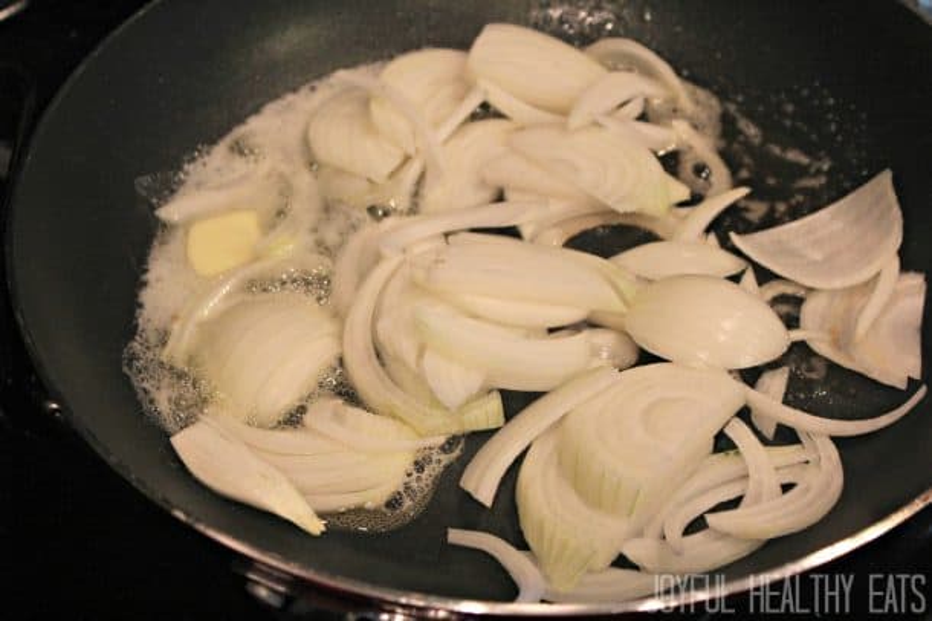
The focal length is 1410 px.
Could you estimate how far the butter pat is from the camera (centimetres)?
46.5 centimeters

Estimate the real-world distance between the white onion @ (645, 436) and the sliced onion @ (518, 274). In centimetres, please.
6.6 centimeters

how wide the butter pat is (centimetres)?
1.8 centimeters

